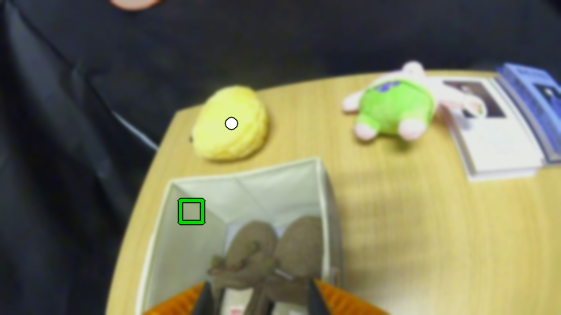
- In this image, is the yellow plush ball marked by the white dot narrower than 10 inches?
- yep
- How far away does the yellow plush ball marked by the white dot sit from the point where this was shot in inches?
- 16.8 inches
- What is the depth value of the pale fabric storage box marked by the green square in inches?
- 12.1 inches
